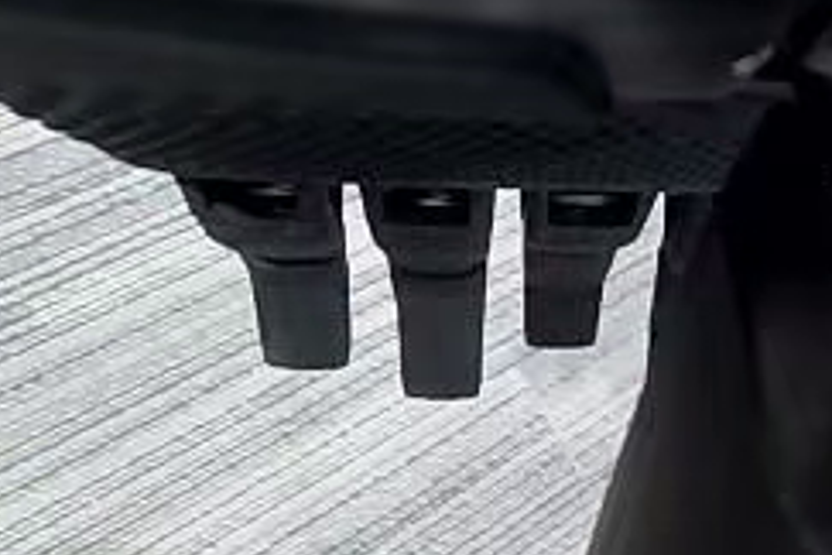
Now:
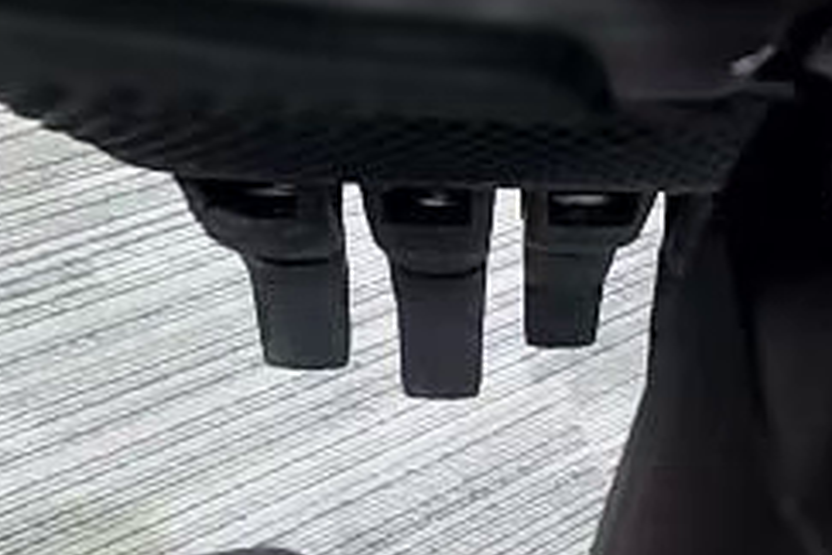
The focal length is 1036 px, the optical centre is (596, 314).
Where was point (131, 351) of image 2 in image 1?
[80, 390]
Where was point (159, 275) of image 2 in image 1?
[99, 311]
